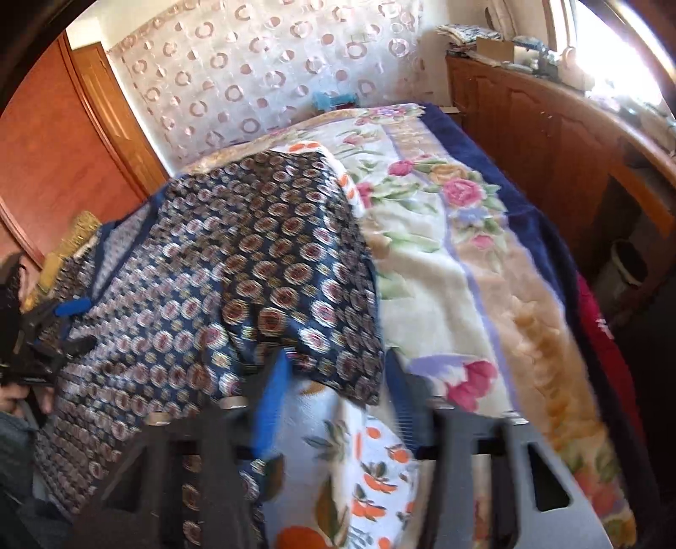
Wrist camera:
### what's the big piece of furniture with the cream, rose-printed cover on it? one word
bed

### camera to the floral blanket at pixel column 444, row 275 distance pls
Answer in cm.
42.9

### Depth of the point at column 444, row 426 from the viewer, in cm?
6.0

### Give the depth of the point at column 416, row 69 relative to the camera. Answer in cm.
122.3

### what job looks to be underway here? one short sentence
Someone seems to be folding or spreading a navy patterned cloth on a bed using grippers.

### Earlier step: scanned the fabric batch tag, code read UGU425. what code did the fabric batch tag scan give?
The batch tag code was UGU425.

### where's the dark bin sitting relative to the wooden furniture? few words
under the wooden counter

